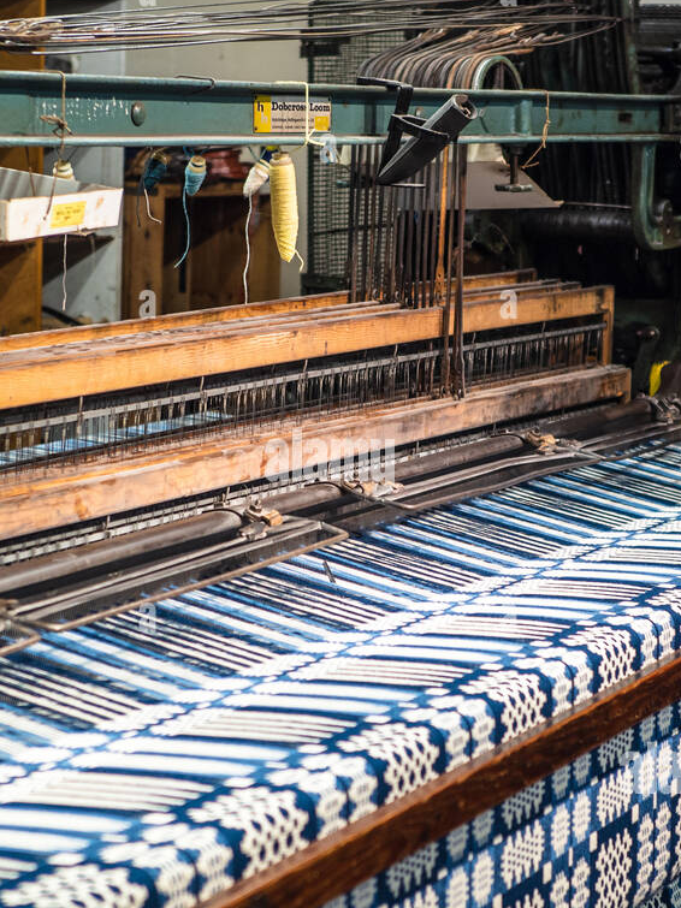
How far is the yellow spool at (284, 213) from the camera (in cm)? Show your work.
Endpoints: (280, 151), (287, 261)
True span: about 17.2 cm
Span in pixels = sqrt((287 - 280)^2 + (261 - 151)^2) = 110 px
Focal length: about 1660 px
Depth = focal length * true span / span in pixels = 1660 * 17.2 / 110 = 259.6 cm
